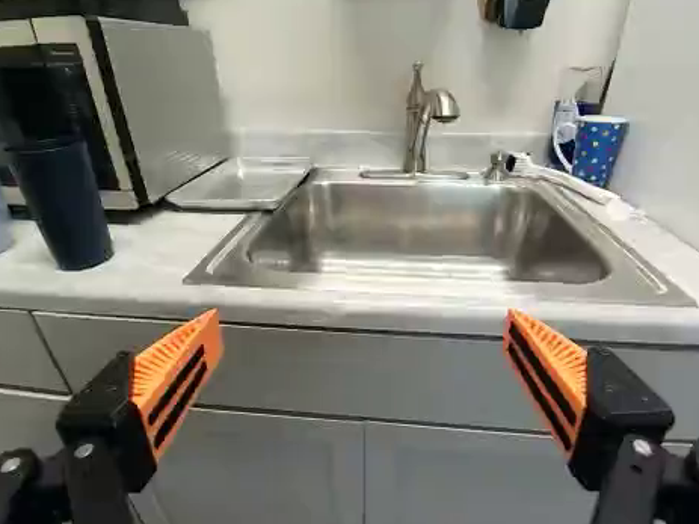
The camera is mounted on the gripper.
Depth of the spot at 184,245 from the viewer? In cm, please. It's 56.0 centimeters away.
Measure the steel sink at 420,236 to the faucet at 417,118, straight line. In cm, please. roughly 26.8 centimeters
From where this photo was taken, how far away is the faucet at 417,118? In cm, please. Looks like 76.4 centimeters.
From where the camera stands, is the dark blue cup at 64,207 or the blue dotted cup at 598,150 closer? The dark blue cup.
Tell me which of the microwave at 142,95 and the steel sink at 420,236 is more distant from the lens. I think the steel sink.
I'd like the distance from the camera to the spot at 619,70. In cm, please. I'd estimate 69.7 centimeters.
